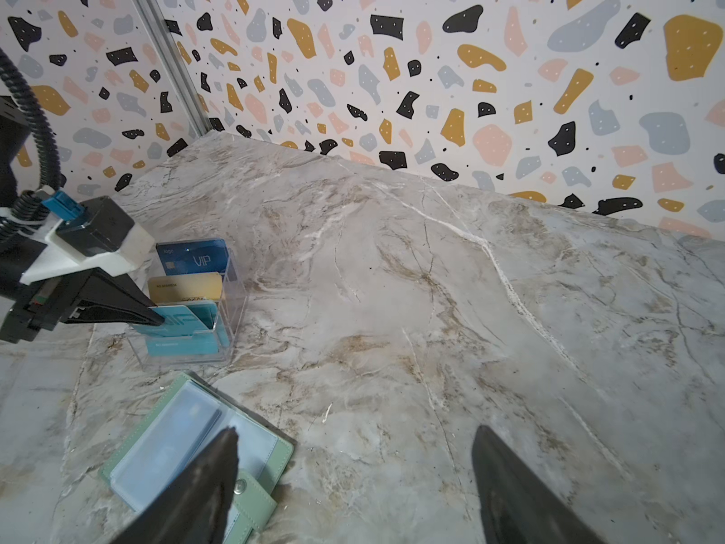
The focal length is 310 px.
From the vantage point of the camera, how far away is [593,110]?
38.3 centimetres

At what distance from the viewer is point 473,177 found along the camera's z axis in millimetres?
519

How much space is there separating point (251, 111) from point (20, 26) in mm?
368

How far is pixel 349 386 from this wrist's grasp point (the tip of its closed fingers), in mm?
230

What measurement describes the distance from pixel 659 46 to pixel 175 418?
0.61 m

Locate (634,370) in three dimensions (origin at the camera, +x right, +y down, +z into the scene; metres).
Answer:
(0.261, 0.088, 0.301)

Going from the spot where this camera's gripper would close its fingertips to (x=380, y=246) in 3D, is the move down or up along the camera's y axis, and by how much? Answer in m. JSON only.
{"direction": "up", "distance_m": 0.083}

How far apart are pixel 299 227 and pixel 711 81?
0.50m

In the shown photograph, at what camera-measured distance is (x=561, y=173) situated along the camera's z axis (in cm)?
44.8

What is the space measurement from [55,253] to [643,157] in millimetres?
621

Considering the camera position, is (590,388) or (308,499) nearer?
(308,499)

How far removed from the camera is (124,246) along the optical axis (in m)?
0.22

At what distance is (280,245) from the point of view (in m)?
0.46

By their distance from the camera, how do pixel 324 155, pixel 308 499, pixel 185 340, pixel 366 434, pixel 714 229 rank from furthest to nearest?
1. pixel 324 155
2. pixel 714 229
3. pixel 185 340
4. pixel 366 434
5. pixel 308 499

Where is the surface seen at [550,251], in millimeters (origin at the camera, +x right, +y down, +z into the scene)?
(244, -25, 402)

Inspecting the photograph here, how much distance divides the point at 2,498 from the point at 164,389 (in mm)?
152

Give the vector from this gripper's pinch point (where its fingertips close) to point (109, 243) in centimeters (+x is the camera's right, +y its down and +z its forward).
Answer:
(-17.3, -6.8, 11.4)

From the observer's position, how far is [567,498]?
245 millimetres

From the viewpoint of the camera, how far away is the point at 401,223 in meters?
0.46

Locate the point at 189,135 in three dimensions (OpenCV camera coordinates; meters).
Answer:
(-0.441, -0.324, 0.761)

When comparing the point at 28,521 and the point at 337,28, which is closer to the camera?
the point at 28,521

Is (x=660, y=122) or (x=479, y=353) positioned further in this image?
(x=660, y=122)

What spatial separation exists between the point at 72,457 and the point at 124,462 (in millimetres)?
67

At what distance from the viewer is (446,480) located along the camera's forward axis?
259mm

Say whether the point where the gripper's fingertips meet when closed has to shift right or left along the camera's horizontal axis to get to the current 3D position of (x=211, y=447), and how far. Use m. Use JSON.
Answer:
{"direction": "left", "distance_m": 0.037}

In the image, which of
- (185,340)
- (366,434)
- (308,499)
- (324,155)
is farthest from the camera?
(324,155)

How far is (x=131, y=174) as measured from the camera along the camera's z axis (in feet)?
2.23
